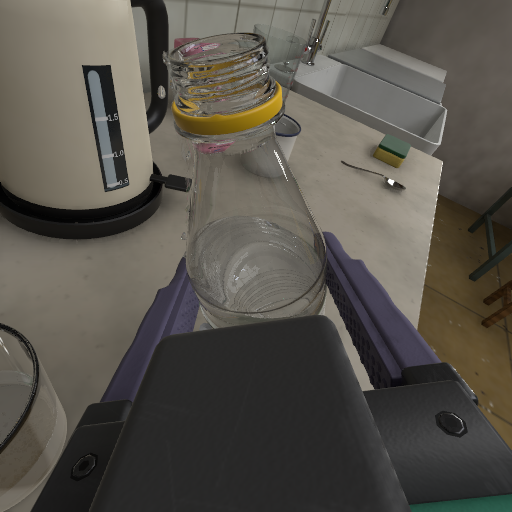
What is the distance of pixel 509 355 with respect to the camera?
1.537 meters

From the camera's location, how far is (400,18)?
2197 mm

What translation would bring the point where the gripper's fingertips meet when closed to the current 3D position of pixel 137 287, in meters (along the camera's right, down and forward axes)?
(-0.119, 0.032, 0.120)

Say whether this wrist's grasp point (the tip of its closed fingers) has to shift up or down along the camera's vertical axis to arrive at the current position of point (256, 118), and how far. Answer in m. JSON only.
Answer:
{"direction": "up", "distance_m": 0.034}

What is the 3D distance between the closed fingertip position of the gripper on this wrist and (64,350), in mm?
185

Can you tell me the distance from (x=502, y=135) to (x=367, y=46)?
4.206ft

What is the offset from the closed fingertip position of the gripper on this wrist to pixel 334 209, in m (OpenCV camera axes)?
(0.127, -0.076, 0.308)

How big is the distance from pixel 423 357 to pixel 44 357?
263 mm

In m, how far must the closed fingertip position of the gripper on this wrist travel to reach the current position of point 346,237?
0.297

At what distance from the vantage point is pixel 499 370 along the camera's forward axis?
1.451 metres

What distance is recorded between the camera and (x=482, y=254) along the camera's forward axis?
2170mm

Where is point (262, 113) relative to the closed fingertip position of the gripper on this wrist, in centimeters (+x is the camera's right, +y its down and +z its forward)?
(0.0, -3.6, -9.5)

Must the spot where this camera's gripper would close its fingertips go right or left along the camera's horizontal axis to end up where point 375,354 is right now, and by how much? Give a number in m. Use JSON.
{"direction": "right", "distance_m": 0.033}

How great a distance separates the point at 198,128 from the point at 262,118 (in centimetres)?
1.7

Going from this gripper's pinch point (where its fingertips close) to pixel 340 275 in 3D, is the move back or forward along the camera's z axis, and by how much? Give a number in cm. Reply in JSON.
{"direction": "back", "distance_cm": 4.9}

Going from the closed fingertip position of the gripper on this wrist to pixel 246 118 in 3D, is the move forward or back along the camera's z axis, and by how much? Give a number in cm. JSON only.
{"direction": "back", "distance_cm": 9.6}

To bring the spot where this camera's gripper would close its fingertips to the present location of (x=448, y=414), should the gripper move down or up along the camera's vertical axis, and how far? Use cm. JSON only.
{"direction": "down", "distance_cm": 2.9}

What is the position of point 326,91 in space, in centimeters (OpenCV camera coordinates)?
(30.9, -72.2, 127.6)

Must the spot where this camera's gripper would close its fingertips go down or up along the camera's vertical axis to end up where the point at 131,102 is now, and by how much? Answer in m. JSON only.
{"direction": "up", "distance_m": 0.143}

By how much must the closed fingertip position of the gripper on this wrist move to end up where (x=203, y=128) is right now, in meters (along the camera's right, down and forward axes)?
(-0.015, -0.032, -0.095)
